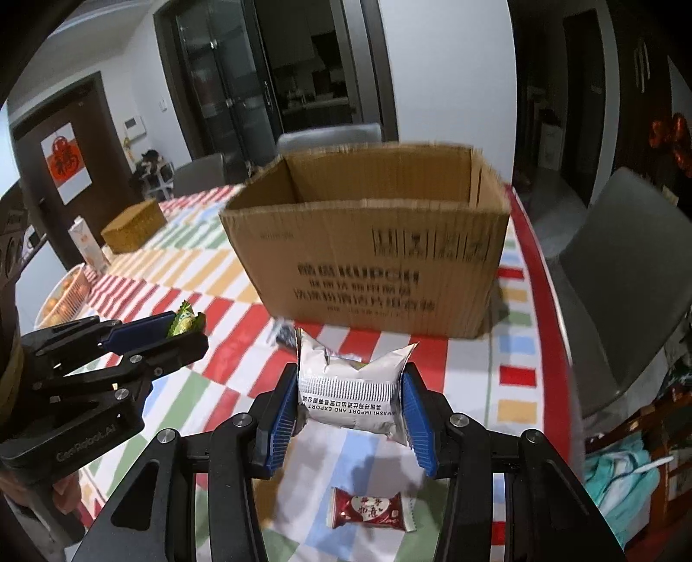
[request] Need depth of the silver-white snack packet at 350,389 from the camera.
[reply] 9.9 cm or so.
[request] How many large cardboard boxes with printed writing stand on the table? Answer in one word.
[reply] One
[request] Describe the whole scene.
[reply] A black gripper holds a shiny silver-white packet above a table with a colourful patterned cloth, where a red wrapped snack and a large cardboard box sit. Another black gripper at the left holds a small green wrapped item. Chairs surround the table, and a door with a red and white decoration is in the background.
[request] Which is closer to where the photo was taken from, the spot at pixel 338,120 or the spot at 283,335?
[reply] The nearer one is the spot at 283,335.
[request] Is it the red wrapped candy at 370,512 or the spot at pixel 217,103 that's closer to the camera?
[reply] The red wrapped candy at 370,512 is nearer.
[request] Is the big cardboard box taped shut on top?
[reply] No, its top is open.
